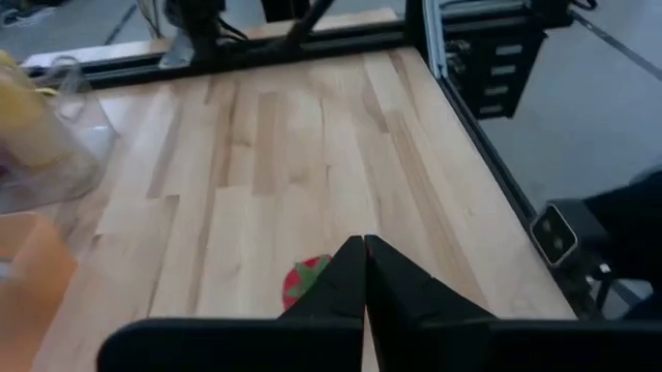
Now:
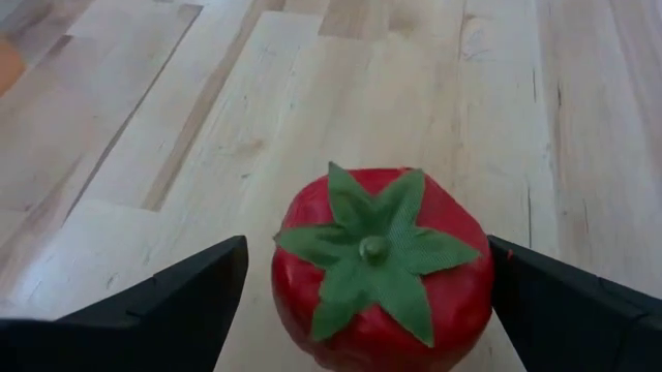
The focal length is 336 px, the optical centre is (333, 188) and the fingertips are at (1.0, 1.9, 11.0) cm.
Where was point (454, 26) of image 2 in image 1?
[323, 172]
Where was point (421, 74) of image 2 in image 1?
[311, 204]
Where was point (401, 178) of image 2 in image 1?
[320, 259]
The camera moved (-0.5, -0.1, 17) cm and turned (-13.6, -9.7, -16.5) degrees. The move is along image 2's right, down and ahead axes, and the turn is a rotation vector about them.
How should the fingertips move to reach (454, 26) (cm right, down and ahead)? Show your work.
Same point in image 1: (323, 172)
Lens distortion: small
Corrected for the turn = (323, 172) rotated by (13.6, 9.7, 16.5) degrees = (398, 96)
Parallax in y = 96 - 26 = 70 px
Pixels from centre = 96 - 188 = -92 px
Depth = (focal length * move down - pixels from centre * move ahead) / parallax = (336 * (-0.1) - (-92) * 17) / 70 = (-33.6 - (-1564)) / 70 = 1530.4 / 70 = 21.9 cm
Right of the camera ~ 8.0 cm
Down from the camera ~ -10.7 cm
Offset = (right, down, depth) - fingertips = (8.0, -10.7, 21.9) - (1.0, 1.9, 11.0) = (7.0, -12.6, 10.9) cm
Would closing now pinch that exact spot? no
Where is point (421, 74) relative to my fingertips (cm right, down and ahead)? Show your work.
Same point in image 1: (311, 204)
Lens distortion: small
Corrected for the turn = (311, 204) rotated by (13.6, 9.7, 16.5) degrees = (376, 126)
Parallax in y = 126 - 74 = 52 px
Pixels from centre = 126 - 188 = -62 px
Depth = (focal length * move down - pixels from centre * move ahead) / parallax = (336 * (-0.1) - (-62) * 17) / 52 = (-33.6 - (-1054)) / 52 = 1020.4 / 52 = 19.6 cm
Right of the camera = (x - centre x) * depth / focal length = (421 - 333) * 19.6 / 336 = 5.1 cm
Down from the camera = (y - centre y) * depth / focal length = (74 - 188) * 19.6 / 336 = -6.7 cm
Offset = (right, down, depth) - fingertips = (5.1, -6.7, 19.6) - (1.0, 1.9, 11.0) = (4.1, -8.6, 8.6) cm
Would closing now pinch that exact spot? no
